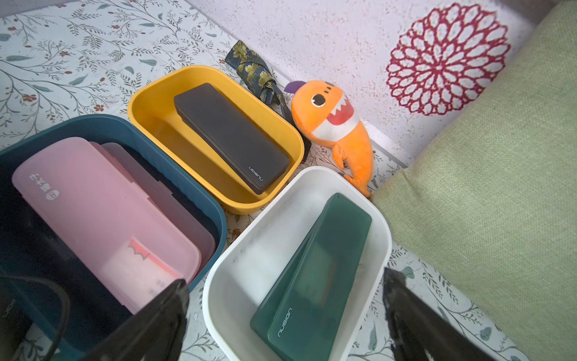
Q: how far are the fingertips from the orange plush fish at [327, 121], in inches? 11.9
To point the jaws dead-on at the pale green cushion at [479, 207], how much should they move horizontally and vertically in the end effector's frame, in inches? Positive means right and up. (+9.9, -2.5)
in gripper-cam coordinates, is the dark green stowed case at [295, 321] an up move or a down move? down
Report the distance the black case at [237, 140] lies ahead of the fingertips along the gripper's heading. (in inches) 9.3
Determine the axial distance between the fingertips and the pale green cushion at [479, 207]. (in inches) 6.2
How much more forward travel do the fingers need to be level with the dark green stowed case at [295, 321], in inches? 2.8
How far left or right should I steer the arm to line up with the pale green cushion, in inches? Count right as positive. +9.9
